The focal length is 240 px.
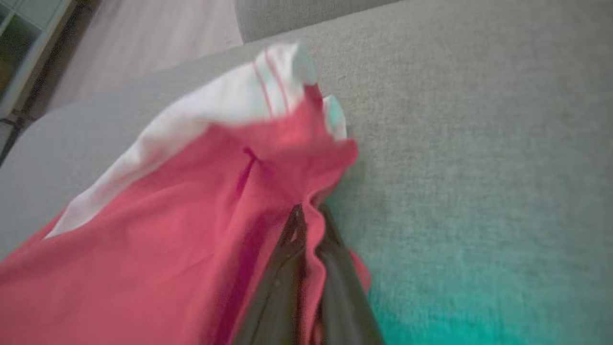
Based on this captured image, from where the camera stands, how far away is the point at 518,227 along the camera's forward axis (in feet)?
0.233

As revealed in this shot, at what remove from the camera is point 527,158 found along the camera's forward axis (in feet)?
0.252

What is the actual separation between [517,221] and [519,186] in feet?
0.039

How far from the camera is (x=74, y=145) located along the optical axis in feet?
0.795

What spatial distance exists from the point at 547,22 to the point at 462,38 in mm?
33

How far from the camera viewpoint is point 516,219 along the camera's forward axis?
7.2 cm

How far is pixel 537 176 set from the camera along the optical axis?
0.244ft

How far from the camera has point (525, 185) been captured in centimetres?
7.5

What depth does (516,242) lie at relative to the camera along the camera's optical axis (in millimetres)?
70

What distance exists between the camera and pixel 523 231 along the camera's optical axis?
0.231 ft

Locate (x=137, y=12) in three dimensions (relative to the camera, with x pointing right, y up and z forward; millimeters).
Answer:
(-1053, 1115, 1400)

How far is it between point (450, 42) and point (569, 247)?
94 mm

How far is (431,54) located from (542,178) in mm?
70

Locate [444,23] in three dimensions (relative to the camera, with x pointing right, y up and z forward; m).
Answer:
(0.066, 0.081, 0.110)

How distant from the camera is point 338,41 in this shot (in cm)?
13.7

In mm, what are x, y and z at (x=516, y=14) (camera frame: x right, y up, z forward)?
(92, 78, 97)

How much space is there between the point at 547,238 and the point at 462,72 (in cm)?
7.1
